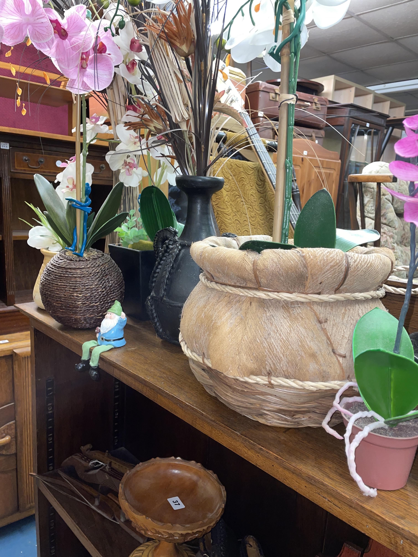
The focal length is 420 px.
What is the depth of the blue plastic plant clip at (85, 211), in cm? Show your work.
Edge pixels: (87, 183), (81, 256)
Actual size ≈ 14.2 cm
Size in the image = √((87 − 81)² + (256 − 183)²) = 73 px
Depth = focal length × actual size ÷ size in the image = 420 × 14.2 ÷ 73 = 81.7 cm
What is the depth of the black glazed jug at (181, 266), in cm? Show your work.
Edge pixels: (214, 176), (159, 336)
Actual size ≈ 28.7 cm
Size in the image = √((214 − 159)² + (336 − 176)²) = 169 px
Depth = focal length × actual size ÷ size in the image = 420 × 28.7 ÷ 169 = 71.3 cm
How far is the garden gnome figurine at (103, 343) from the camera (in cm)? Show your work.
Edge pixels: (121, 306), (75, 369)
Actual size ≈ 13.3 cm
Size in the image = √((121 − 75)² + (369 − 306)²) = 78 px
Depth = focal length × actual size ÷ size in the image = 420 × 13.3 ÷ 78 = 71.6 cm
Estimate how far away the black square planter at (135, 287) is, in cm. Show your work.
Edge pixels: (131, 248), (131, 316)
Actual size ≈ 14.2 cm
Size in the image = 316 − 248 = 68 px
Depth = focal length × actual size ÷ size in the image = 420 × 14.2 ÷ 68 = 87.7 cm
